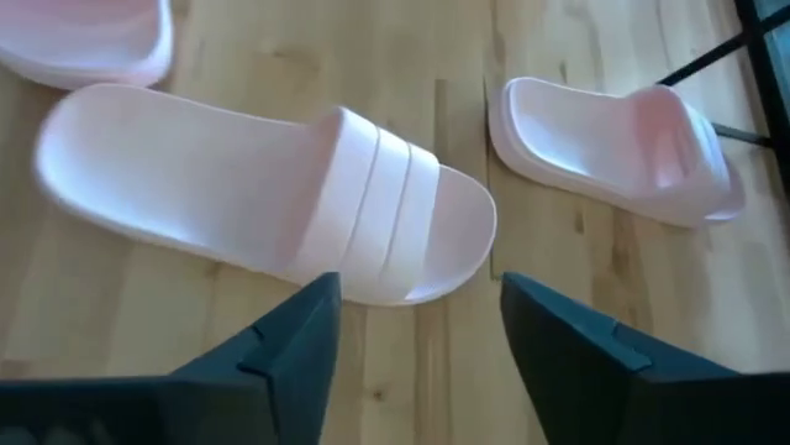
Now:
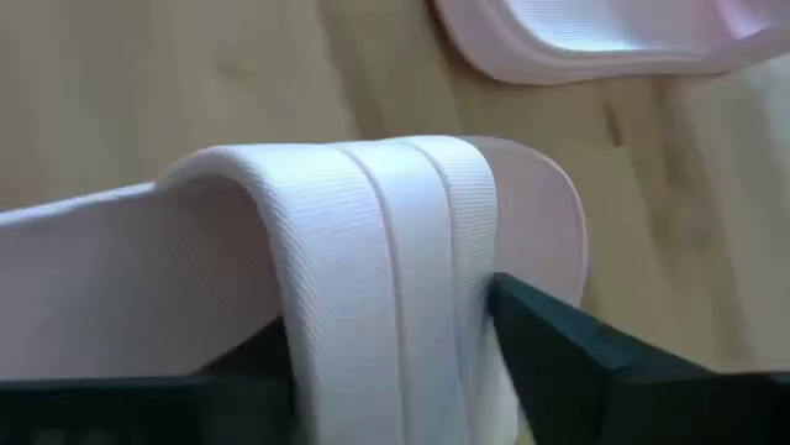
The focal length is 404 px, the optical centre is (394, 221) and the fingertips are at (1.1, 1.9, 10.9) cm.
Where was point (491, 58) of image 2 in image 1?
[506, 153]
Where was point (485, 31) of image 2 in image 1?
[507, 139]
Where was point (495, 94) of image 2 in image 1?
[507, 174]
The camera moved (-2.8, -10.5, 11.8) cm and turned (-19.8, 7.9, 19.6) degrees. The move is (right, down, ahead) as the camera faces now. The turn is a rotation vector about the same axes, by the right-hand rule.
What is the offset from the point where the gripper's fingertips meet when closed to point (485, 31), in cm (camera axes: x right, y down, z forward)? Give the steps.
In image 1: (507, 139)
Lens distortion: small
With the camera's turn undone = (507, 139) rotated by (19.8, -7.9, -19.6) degrees = (398, -48)
Shift in x = 398 - 485 = -87 px
Pixels from centre = 398 - 394 = 4 px
Depth = (focal length * move right - pixels from centre * move ahead) / shift = (404 * (-2.8) - 4 * 11.8) / (-87) = (-1131.2 - 47.2) / (-87) = -1178.4 / (-87) = 13.5 cm
Right of the camera = (x - centre x) * depth / focal length = (485 - 394) * 13.5 / 404 = 3.0 cm
Down from the camera = (y - centre y) * depth / focal length = (31 - 221) * 13.5 / 404 = -6.3 cm
From the fingertips = (right, down, depth) - fingertips = (3.0, -6.3, 13.5) - (1.1, 1.9, 10.9) = (1.9, -8.2, 2.6) cm
Is that point where the fingertips would close? no
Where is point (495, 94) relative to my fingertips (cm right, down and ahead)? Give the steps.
In image 1: (507, 174)
Lens distortion: small
With the camera's turn undone = (507, 174) rotated by (19.8, -7.9, -19.6) degrees = (410, -5)
Shift in y = -5 - 94 = -99 px
Pixels from centre = -5 - 221 = -226 px
Depth = (focal length * move down - pixels from centre * move ahead) / shift = (404 * (-10.5) - (-226) * 11.8) / (-99) = (-4242 - (-2666.8)) / (-99) = -1575.2 / (-99) = 15.9 cm
Right of the camera = (x - centre x) * depth / focal length = (495 - 394) * 15.9 / 404 = 4.0 cm
Down from the camera = (y - centre y) * depth / focal length = (94 - 221) * 15.9 / 404 = -5.0 cm
From the fingertips = (right, down, depth) - fingertips = (4.0, -5.0, 15.9) - (1.1, 1.9, 10.9) = (2.9, -6.9, 5.0) cm
Is that point where the fingertips would close? no
